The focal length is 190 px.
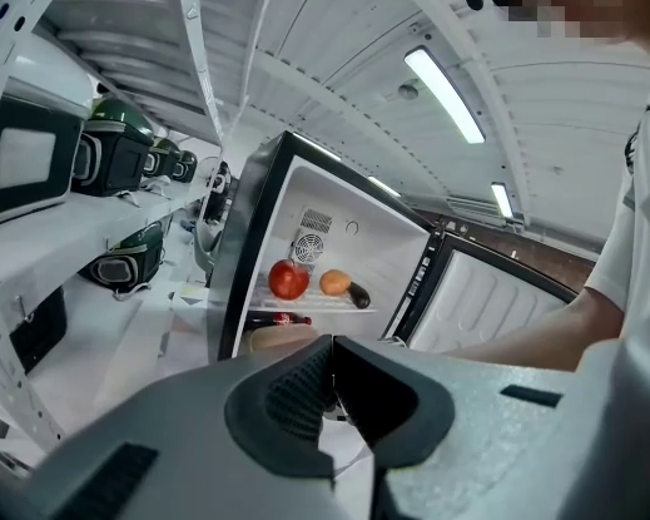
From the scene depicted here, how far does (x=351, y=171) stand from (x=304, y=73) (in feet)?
9.219

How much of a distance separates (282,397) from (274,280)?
11.56 inches

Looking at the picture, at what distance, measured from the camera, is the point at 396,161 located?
11.267 ft

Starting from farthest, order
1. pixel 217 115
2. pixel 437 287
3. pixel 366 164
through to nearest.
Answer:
pixel 366 164, pixel 217 115, pixel 437 287

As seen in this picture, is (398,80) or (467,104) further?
(398,80)

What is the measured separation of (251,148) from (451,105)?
438.8 cm

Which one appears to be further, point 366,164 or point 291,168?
point 366,164

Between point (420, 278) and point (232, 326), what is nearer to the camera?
point (232, 326)

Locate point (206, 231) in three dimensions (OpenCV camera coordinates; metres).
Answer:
(-0.958, -0.221, 1.369)

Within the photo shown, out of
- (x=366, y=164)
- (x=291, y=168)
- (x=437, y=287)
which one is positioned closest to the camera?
(x=291, y=168)

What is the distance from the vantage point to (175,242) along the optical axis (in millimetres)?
1159

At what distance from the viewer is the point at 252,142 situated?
401.5 cm

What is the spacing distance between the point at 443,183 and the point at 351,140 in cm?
221.2

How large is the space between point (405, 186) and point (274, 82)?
374.8 centimetres

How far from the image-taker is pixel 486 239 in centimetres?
342.6

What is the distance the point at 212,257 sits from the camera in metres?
1.238

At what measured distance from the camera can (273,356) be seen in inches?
3.29

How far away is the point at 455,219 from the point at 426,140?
236.2 centimetres

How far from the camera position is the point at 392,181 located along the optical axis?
4343mm

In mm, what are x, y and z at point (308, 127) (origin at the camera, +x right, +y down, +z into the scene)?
(-350, -2777, 3422)

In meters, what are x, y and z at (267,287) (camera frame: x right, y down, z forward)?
(-0.115, 0.056, 0.369)

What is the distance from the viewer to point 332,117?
274.5 cm

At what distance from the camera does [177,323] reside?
1.430 feet
